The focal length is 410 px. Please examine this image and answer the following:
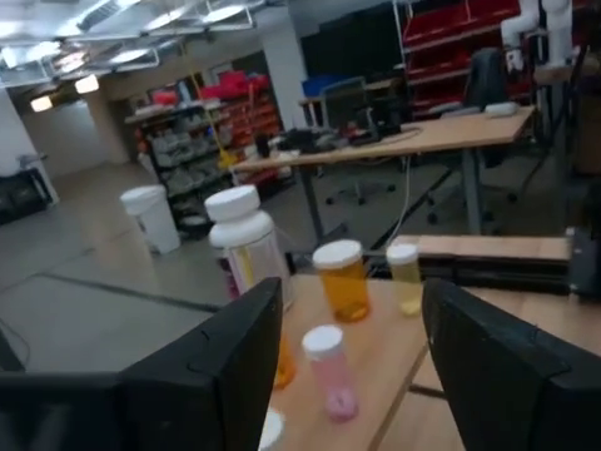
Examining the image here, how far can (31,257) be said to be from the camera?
446.4 centimetres

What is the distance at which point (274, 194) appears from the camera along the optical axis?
472.0cm

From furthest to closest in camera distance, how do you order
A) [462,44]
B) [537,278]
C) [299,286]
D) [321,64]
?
[321,64], [462,44], [537,278], [299,286]

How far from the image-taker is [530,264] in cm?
62.4

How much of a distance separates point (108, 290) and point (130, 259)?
58.9 centimetres

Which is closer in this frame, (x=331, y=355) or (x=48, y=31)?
(x=331, y=355)

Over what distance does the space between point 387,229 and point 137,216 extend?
7.198 ft

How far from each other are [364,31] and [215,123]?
6.986 ft

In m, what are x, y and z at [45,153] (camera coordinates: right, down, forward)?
(-3.425, -0.970, 5.625)

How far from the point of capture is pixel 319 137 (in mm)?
2856

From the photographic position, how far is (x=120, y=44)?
5.502 metres

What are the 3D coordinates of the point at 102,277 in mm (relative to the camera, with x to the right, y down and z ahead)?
(-1744, 459, 3655)

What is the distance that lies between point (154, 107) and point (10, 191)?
3.049 m

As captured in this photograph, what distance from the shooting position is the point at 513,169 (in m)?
3.401

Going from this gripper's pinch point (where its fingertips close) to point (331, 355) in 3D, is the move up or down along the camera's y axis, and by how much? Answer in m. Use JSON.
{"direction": "down", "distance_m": 0.061}

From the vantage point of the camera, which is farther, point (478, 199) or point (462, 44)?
point (462, 44)

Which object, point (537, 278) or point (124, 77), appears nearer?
point (537, 278)

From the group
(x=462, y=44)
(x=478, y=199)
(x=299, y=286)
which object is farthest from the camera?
(x=462, y=44)

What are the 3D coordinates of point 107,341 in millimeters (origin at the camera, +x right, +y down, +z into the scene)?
(-1194, 718, 2559)

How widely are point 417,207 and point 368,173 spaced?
1123 mm

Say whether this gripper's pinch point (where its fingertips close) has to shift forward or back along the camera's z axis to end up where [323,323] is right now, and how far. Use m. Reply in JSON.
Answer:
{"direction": "forward", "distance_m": 0.278}

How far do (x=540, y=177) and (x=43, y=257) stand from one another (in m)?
4.843

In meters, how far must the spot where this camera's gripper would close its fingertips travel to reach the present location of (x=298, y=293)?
0.350

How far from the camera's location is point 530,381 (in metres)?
0.061

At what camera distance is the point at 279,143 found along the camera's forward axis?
117.67 inches

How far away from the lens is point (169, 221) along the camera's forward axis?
12.409 ft

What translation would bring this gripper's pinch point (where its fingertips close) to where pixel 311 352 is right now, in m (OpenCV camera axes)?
(-0.009, 0.060, 0.146)
